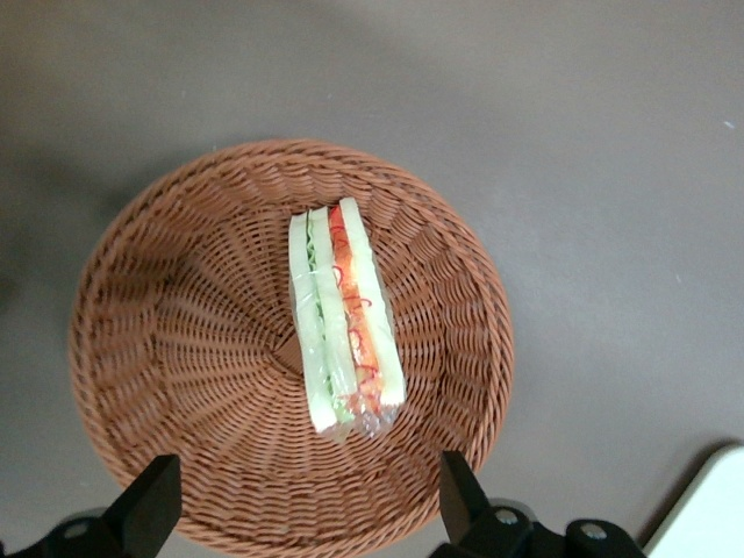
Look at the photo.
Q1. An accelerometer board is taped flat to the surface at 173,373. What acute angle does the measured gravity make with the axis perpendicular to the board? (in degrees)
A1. 7 degrees

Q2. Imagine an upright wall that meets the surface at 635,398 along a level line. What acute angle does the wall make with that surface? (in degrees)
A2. 90 degrees

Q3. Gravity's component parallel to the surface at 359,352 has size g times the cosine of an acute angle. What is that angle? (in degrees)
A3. 48 degrees

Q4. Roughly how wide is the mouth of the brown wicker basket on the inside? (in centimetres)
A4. 27.0 cm

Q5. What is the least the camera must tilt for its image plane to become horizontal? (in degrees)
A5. 9 degrees

